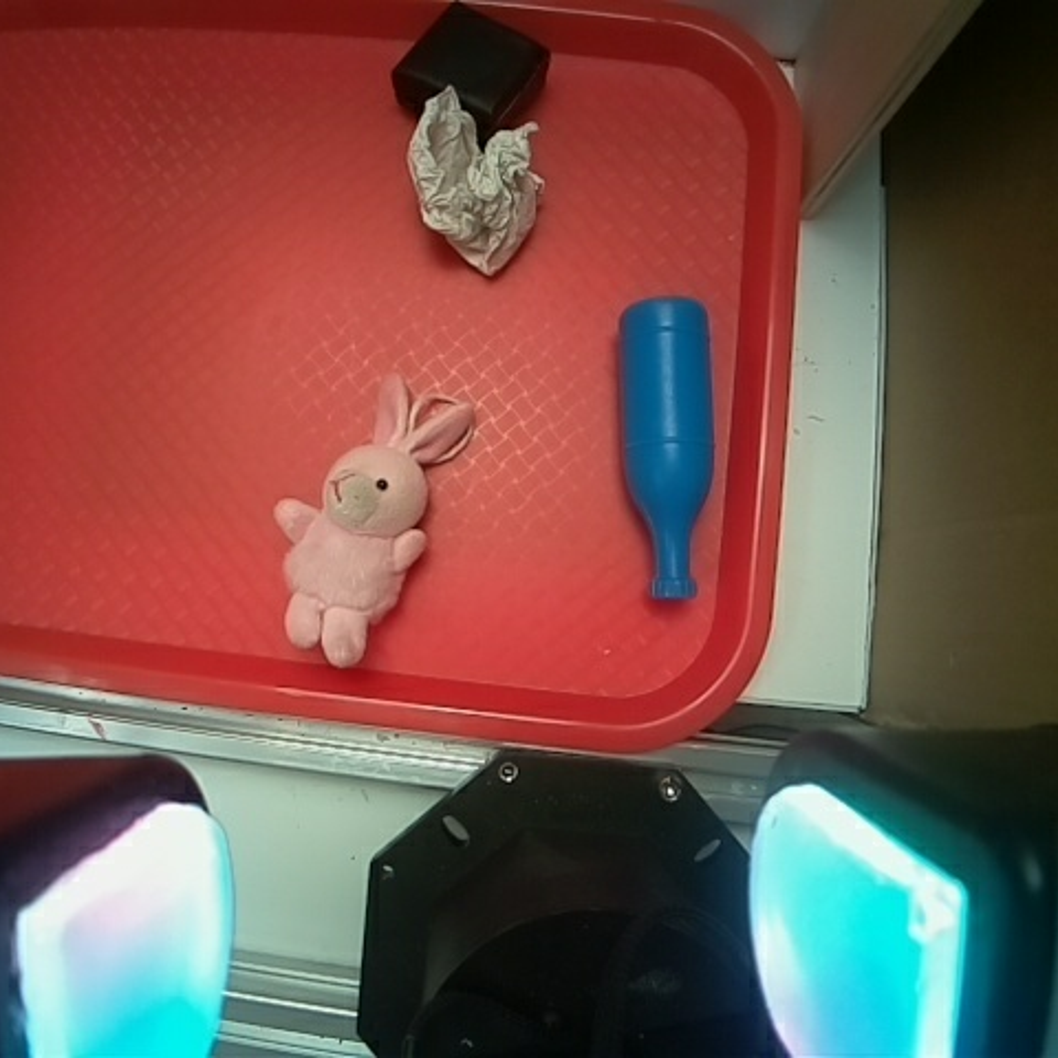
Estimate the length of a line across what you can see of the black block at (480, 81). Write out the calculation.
True size: about 5.0 cm
Edge pixels: (414, 44), (526, 107)
Apparent size = sqrt((526 - 414)^2 + (107 - 44)^2) = 129 px
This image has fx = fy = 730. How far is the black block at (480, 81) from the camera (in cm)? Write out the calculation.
Depth = focal length * true size / apparent size = 730 * 5.0 / 129 = 28.3 cm
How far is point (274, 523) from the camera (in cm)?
28.4
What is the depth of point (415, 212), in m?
0.294
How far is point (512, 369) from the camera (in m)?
0.287
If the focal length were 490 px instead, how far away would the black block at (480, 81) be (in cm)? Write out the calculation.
Depth = focal length * true size / apparent size = 490 * 5.0 / 129 = 19.0 cm
